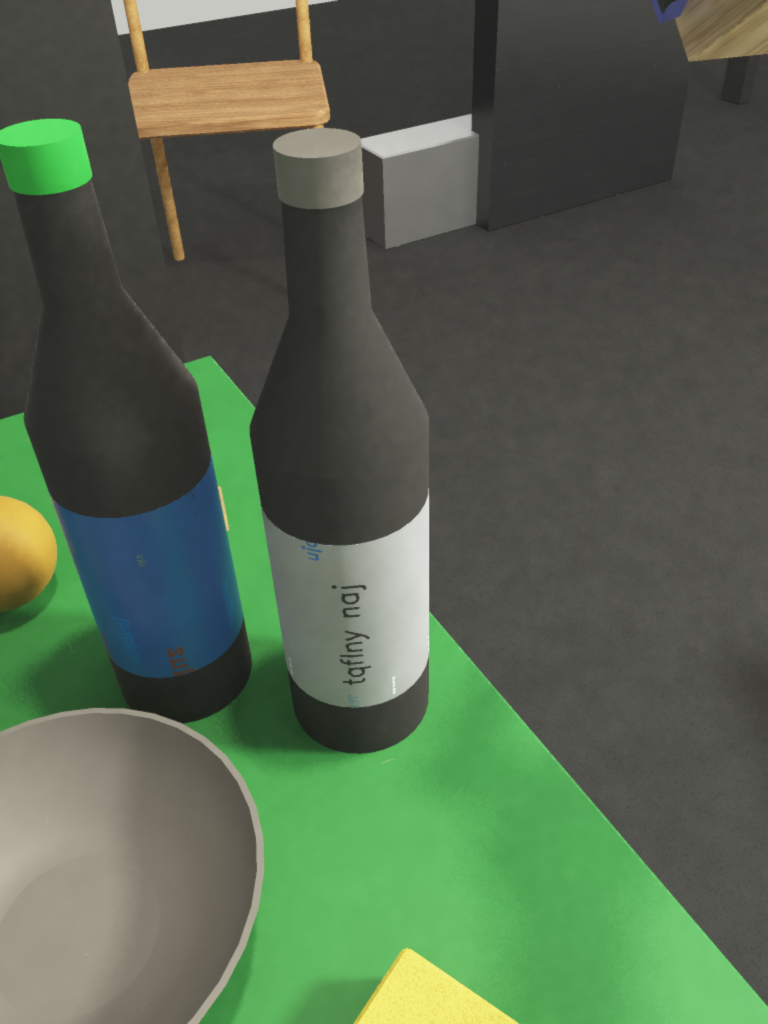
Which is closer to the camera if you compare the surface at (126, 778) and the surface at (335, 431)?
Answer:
The surface at (335, 431).
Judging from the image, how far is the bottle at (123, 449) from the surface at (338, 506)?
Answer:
9.3 centimeters.
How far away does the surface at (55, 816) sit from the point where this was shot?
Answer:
43.3 centimeters.
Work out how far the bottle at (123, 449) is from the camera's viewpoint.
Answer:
36.7 centimeters.
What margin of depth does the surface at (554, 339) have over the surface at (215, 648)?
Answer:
151.3 centimeters.
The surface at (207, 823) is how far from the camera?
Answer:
41.7 centimeters.
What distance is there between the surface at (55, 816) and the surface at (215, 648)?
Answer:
11.0 centimeters.
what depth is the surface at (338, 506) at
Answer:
35.6 centimeters.
